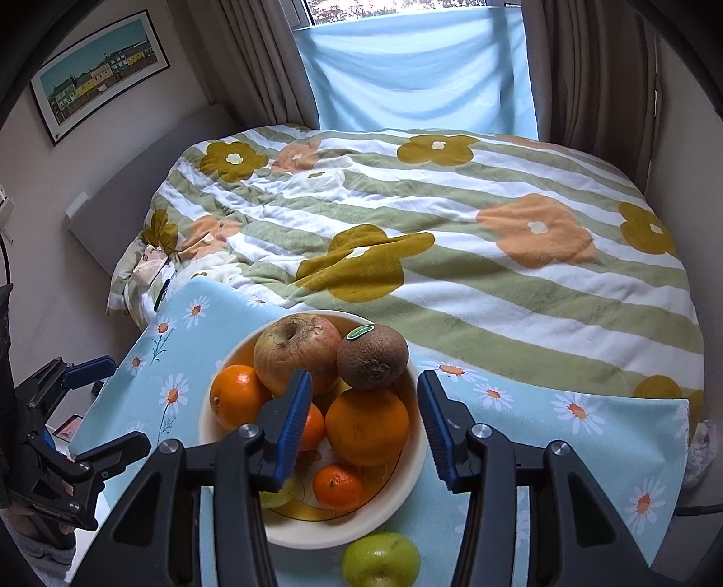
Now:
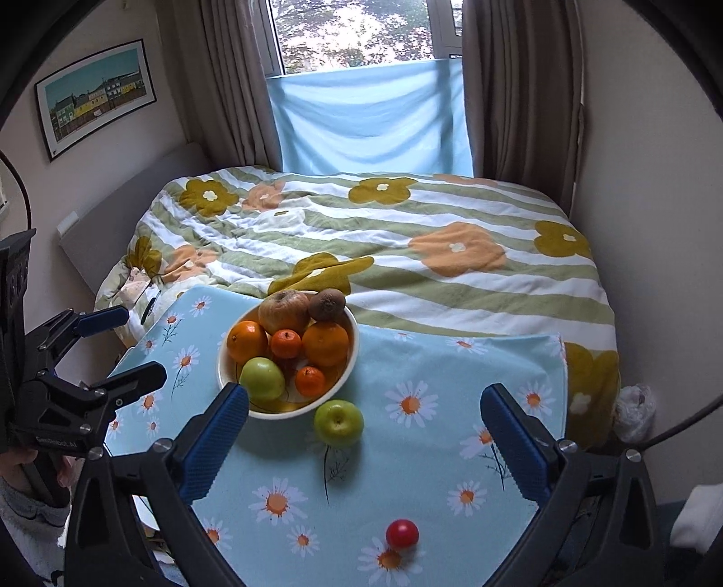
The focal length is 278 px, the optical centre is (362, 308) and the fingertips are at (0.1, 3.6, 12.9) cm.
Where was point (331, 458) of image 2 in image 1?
out of view
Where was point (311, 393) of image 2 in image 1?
[339, 506]
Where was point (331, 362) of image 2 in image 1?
[375, 462]
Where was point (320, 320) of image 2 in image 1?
[360, 391]
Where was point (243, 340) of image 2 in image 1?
[229, 405]
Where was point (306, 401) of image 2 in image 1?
[332, 512]
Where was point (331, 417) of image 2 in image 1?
[370, 573]
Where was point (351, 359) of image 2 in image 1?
[411, 462]
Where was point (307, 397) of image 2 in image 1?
[333, 506]
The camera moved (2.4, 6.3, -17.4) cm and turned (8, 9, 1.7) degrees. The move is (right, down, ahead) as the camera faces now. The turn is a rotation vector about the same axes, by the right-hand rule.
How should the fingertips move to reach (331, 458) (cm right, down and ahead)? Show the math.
In image 1: out of view, so can't triangulate
Depth ~ 27.0 cm
Right of the camera ~ -3.4 cm
Down from the camera ~ 16.3 cm
From the fingertips = (right, down, depth) - fingertips = (-3.4, 16.3, 27.0) - (0.1, 3.6, 12.9) = (-3.5, 12.7, 14.1) cm
Between the fingers? no
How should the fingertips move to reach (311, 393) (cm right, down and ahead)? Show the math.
In image 1: (339, 506)
Lens distortion: too large to triangulate
Depth ~ 30.4 cm
Right of the camera ~ -5.9 cm
Down from the camera ~ 9.7 cm
From the fingertips = (right, down, depth) - fingertips = (-5.9, 9.7, 30.4) - (0.1, 3.6, 12.9) = (-6.0, 6.1, 17.5) cm
Between the fingers? no
